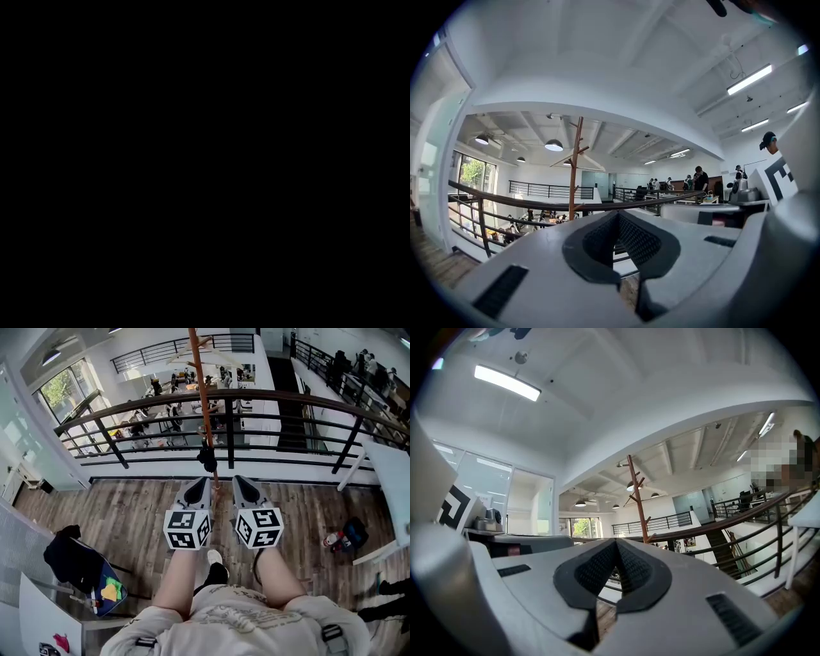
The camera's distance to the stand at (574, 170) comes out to 0.67 m.
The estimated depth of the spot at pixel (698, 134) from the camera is 2.38 m.
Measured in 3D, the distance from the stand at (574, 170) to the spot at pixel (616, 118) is 1.14 m.
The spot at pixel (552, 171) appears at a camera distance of 6.18 m.
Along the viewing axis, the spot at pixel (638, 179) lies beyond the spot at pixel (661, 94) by 5.72 m.
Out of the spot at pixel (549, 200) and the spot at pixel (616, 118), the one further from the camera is the spot at pixel (549, 200).
